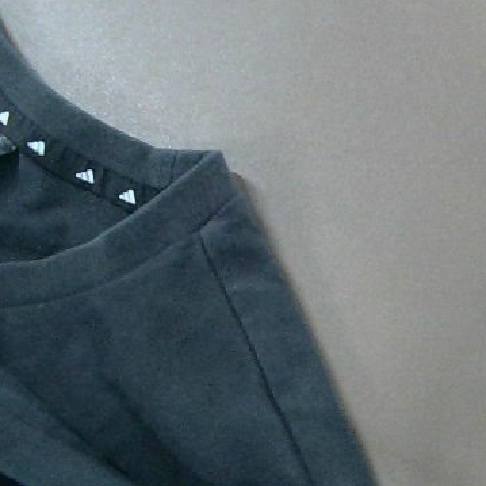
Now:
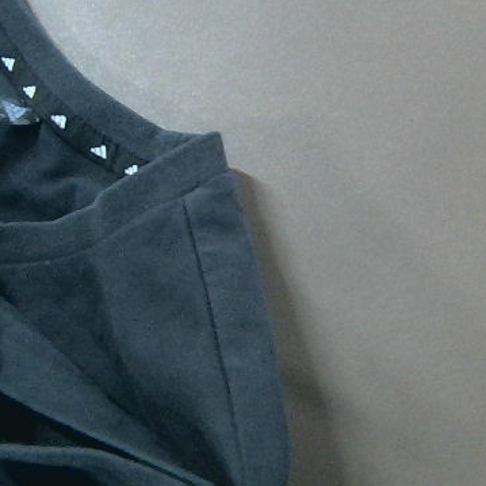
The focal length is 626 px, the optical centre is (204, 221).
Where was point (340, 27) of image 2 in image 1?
[368, 26]
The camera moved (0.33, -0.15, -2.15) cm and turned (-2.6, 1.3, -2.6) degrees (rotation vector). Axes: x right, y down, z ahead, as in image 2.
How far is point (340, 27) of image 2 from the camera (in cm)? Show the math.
In image 1: (368, 26)
Lens distortion: small
Corrected for the turn = (368, 26) rotated by (2.6, -1.3, 2.6) degrees = (365, 3)
Parallax in x = 365 − 340 = 25 px
Pixels from centre = 365 − 204 = 161 px
Depth = (focal length × move right − pixels from centre × move ahead) / parallax = (626 × 0.33 − 161 × (-2.15)) / 25 = (206.58 − (-346.15)) / 25 = 552.73 / 25 = 22.1 cm
